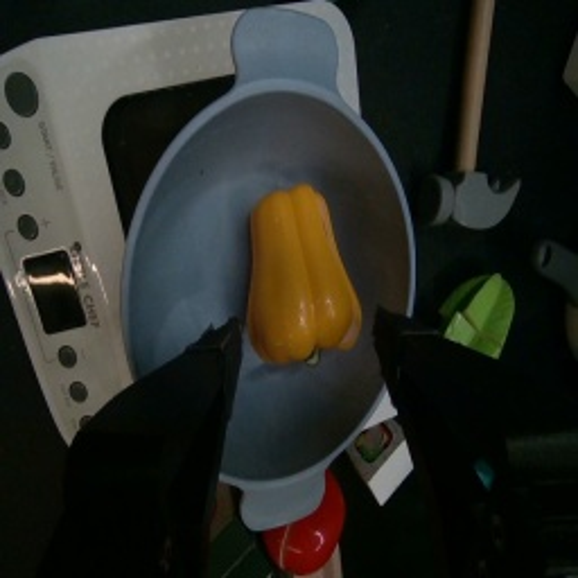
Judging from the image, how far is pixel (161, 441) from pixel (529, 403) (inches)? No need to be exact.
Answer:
3 inches.
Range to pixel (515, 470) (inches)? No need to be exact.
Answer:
3 inches.
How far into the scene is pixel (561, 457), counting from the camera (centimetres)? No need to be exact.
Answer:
7 centimetres.
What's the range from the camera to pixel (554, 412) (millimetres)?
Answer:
74 millimetres.
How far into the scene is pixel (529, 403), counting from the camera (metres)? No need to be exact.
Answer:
0.08 metres.
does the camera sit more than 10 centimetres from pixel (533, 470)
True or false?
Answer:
False.
